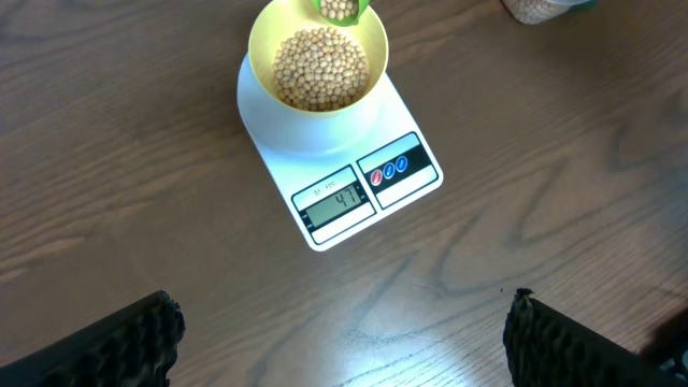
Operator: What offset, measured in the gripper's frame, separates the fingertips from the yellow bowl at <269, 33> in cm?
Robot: left 7.1, up 6.4, forward 27.8
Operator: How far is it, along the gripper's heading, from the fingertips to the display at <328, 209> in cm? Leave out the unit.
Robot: 22.8
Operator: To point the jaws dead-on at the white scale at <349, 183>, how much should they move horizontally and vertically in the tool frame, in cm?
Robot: right 0.3, down 6.9
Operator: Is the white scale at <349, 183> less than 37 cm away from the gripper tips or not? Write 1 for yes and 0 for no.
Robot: 1
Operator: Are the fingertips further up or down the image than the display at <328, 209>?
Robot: down
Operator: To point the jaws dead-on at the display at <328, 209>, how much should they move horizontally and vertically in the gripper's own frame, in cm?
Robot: left 1.8, down 9.1
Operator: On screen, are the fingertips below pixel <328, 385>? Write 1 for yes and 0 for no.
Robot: 0
